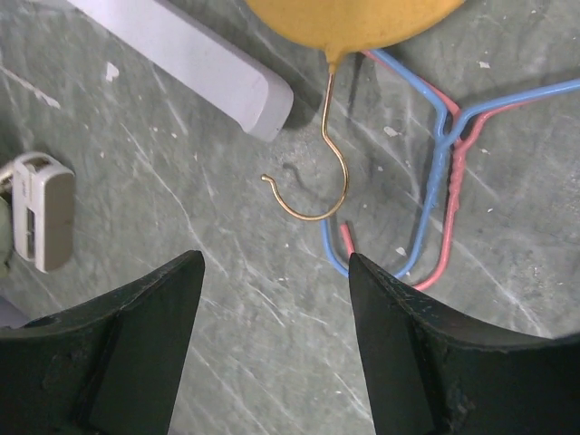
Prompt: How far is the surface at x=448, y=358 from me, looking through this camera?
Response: about 6.9 centimetres

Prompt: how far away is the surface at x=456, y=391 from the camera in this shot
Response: about 6.7 centimetres

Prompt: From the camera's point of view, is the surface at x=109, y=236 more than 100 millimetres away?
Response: yes

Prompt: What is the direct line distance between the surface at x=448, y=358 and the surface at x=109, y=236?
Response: about 29.7 centimetres

